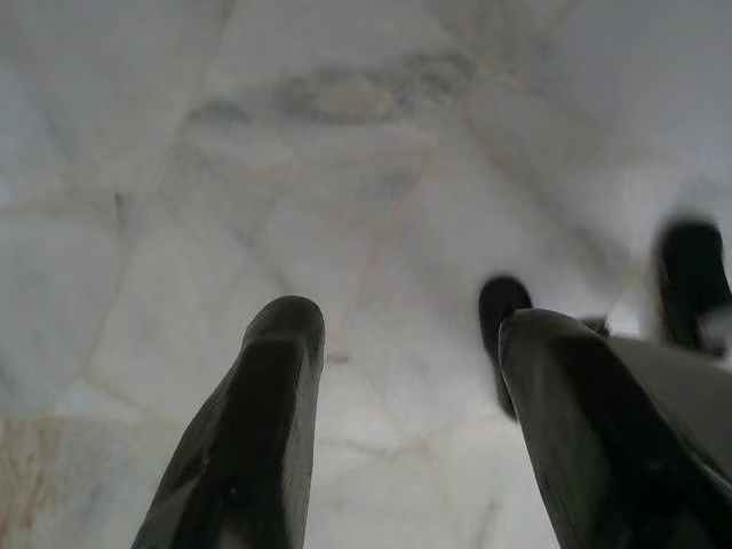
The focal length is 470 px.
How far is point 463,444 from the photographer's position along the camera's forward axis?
670 mm

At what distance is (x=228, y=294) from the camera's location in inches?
27.11

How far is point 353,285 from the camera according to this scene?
66.5cm

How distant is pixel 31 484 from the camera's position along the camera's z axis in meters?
0.762

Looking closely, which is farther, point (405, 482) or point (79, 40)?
point (79, 40)

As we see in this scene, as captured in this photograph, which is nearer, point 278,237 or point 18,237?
point 278,237

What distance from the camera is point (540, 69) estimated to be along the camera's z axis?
24.30 inches

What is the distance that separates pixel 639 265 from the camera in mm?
625

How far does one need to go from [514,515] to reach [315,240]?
1.609 ft

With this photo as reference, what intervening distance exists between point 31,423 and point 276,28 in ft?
2.392

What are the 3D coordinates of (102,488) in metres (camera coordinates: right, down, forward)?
(-0.431, 0.348, 0.748)

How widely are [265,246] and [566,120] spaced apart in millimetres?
447

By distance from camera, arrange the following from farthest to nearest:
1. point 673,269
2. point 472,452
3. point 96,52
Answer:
point 96,52
point 472,452
point 673,269

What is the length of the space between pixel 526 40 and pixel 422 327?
41.1cm

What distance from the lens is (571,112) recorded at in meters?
0.617

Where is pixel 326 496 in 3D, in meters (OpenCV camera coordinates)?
(-0.065, 0.337, 0.701)

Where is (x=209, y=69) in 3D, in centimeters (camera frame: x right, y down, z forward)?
(-22.9, -29.3, 66.7)

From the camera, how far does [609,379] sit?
0.069m

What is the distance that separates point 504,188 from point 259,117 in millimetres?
357

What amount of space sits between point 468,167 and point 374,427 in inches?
15.47

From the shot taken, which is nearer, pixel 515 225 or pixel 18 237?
pixel 515 225

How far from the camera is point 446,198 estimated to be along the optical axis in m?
0.641

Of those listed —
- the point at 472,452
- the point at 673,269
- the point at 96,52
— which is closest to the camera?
the point at 673,269
